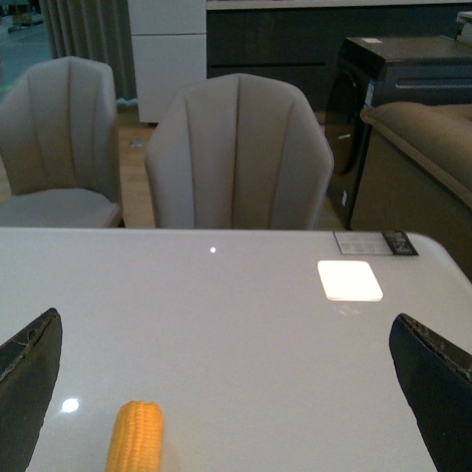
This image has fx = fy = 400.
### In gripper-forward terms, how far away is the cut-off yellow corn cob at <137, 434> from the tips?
About 0.148 m

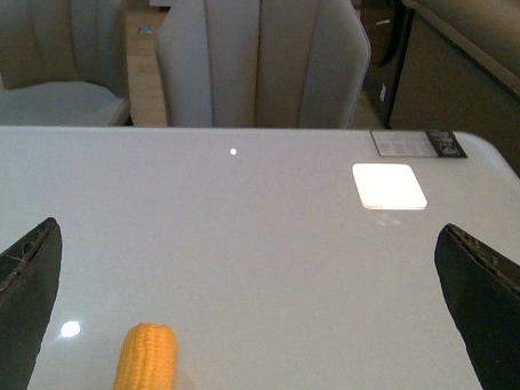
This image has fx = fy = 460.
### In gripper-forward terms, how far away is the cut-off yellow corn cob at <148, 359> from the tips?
About 0.151 m

